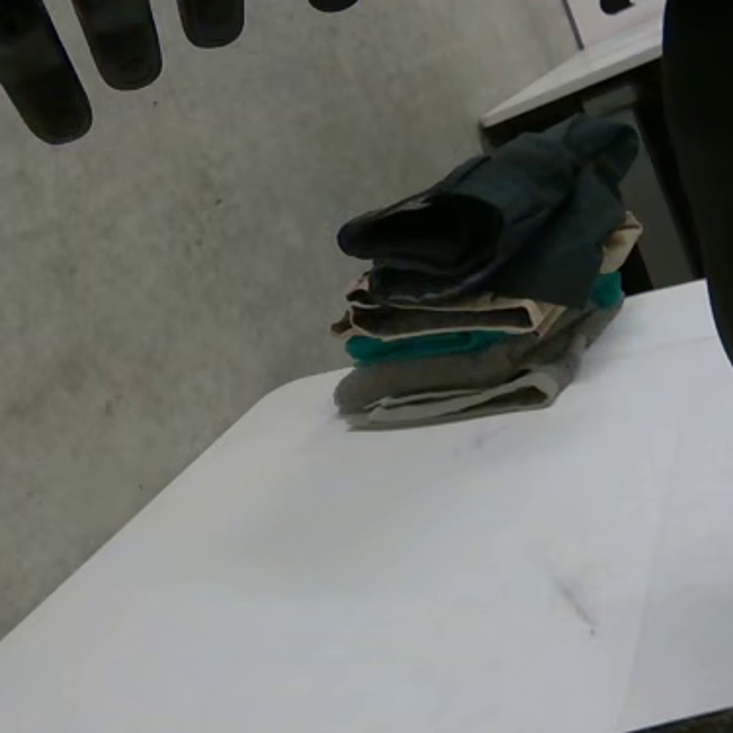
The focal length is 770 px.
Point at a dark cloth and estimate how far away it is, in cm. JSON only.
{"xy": [518, 221], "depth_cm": 55.9}
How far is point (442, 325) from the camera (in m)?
0.626
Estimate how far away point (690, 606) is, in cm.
35.6
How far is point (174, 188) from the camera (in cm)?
94.2
